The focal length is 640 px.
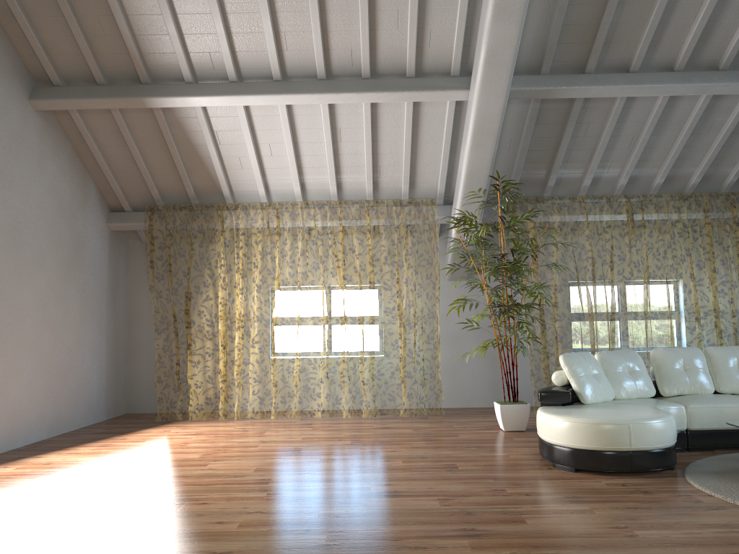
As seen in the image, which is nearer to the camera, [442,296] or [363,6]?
[363,6]

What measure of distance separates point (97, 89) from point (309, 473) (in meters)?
4.21

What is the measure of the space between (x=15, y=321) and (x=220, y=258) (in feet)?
35.3

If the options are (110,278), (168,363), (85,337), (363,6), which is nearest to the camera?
(363,6)

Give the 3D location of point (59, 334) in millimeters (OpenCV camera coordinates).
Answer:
(-3201, 592, 6609)

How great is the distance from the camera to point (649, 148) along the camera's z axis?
7.14m

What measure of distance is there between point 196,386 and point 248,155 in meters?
10.4

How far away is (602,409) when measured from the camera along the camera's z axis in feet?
15.5

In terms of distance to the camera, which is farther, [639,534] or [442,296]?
[442,296]

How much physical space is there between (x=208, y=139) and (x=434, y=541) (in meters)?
5.14

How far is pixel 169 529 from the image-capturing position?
3239 mm

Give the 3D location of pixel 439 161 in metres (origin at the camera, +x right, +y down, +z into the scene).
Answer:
(0.79, -1.32, 7.28)

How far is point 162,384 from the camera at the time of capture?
16592 millimetres

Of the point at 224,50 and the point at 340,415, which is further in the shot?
the point at 340,415

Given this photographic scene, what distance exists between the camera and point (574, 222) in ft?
42.5

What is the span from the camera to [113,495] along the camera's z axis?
3980mm

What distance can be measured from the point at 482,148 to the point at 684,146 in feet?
8.36

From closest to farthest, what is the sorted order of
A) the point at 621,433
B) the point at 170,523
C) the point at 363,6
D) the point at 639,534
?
the point at 639,534 → the point at 170,523 → the point at 621,433 → the point at 363,6

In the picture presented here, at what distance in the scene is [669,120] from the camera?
6.78 meters

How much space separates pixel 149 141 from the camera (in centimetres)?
695

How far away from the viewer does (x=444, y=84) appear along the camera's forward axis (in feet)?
20.0

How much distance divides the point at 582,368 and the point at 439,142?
9.97ft

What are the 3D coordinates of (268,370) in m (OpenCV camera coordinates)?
(-2.47, 2.27, 15.56)
